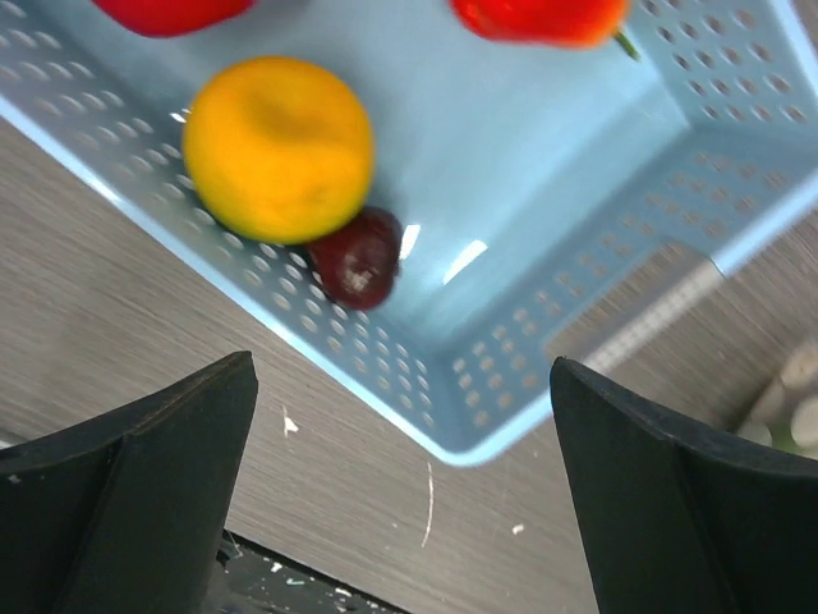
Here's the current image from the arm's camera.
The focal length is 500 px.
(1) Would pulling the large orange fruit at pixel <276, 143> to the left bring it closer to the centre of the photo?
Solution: No.
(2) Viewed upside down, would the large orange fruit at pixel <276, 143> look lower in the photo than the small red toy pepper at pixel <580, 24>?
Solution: No.
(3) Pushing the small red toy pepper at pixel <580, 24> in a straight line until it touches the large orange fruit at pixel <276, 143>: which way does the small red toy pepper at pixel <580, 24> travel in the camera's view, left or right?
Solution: Left.
